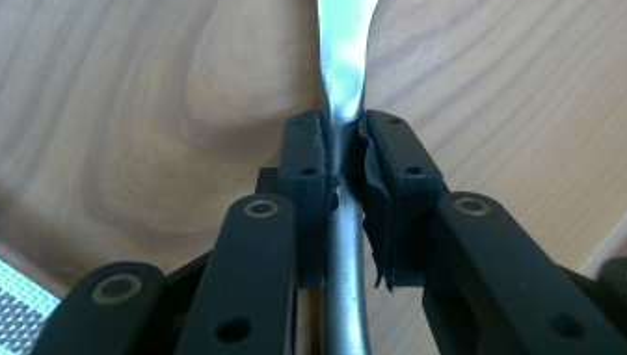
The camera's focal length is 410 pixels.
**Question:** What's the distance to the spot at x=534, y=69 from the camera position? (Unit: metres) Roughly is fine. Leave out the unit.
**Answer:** 0.13

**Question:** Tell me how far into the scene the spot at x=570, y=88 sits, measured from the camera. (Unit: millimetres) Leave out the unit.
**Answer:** 133

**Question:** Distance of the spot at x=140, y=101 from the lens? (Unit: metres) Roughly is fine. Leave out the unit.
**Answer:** 0.10

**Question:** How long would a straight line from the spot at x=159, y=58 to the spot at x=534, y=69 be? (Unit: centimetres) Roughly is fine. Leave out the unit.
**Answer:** 11

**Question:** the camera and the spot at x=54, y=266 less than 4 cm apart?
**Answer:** No

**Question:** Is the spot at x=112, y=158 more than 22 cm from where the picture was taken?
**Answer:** No

